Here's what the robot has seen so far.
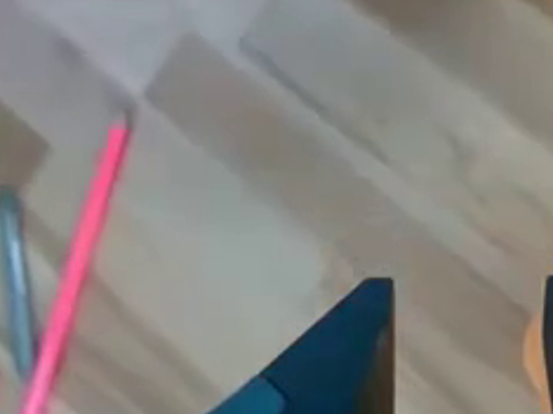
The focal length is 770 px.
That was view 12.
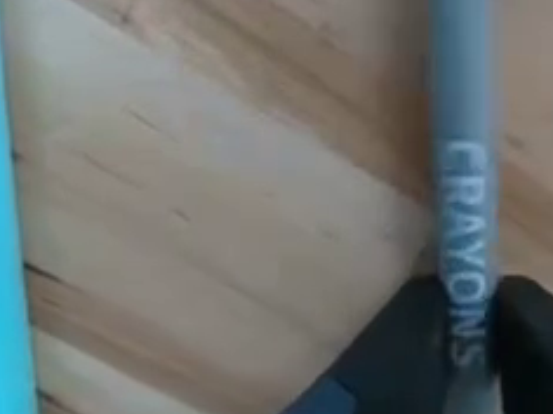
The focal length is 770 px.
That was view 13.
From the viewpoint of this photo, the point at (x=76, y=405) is 12.0 cm away.
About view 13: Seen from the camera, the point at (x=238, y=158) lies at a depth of 10.7 cm.
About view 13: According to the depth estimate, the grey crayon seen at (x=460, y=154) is 9.6 cm from the camera.
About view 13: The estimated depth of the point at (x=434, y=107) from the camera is 9.8 cm.
